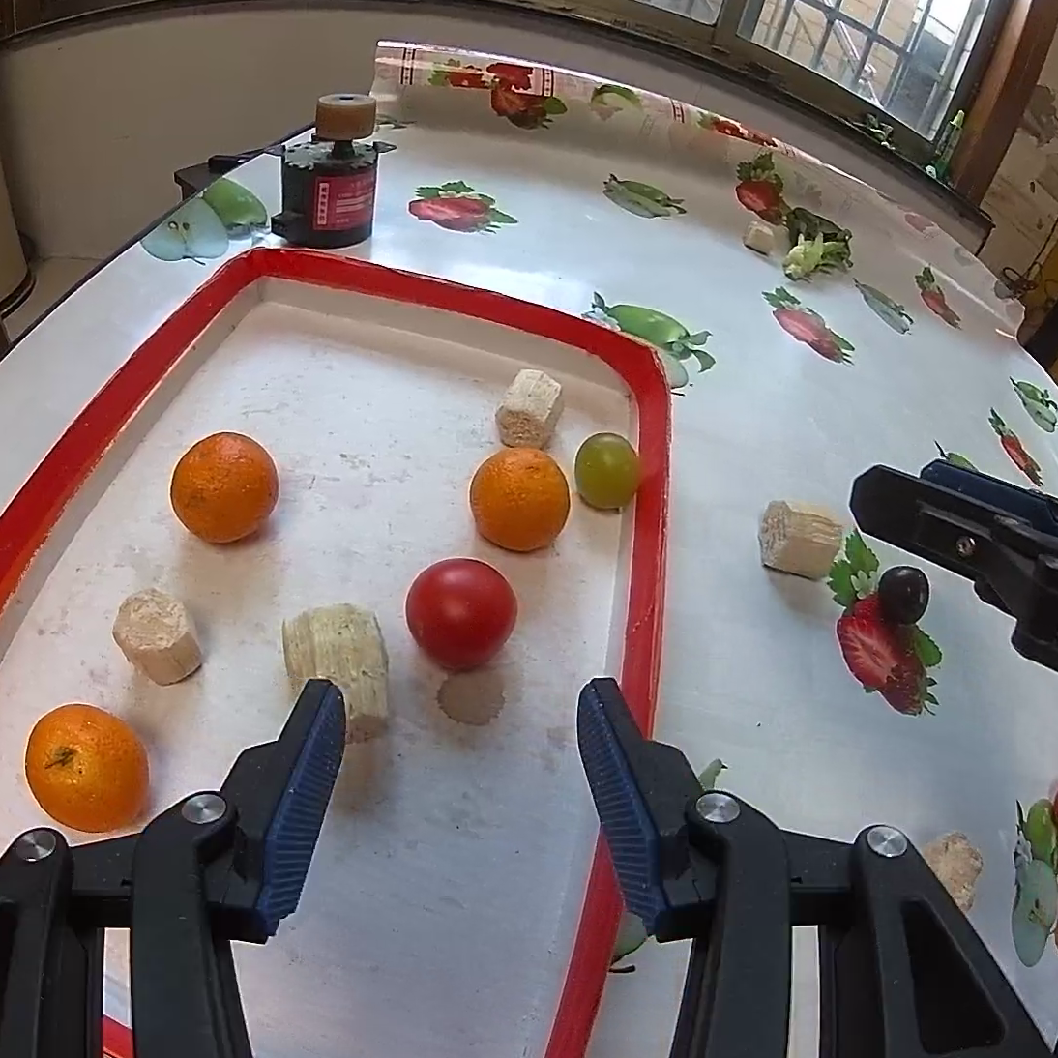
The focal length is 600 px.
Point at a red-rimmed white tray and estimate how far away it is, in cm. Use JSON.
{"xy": [650, 525], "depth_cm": 19.9}
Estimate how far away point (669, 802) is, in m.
0.078
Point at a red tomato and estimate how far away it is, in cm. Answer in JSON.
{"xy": [461, 609], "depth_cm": 16.4}
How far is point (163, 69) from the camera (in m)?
1.022
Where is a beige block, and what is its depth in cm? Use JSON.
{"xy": [800, 537], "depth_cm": 21.0}
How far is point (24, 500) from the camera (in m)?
0.158
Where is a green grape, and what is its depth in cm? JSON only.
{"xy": [606, 469], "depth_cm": 21.2}
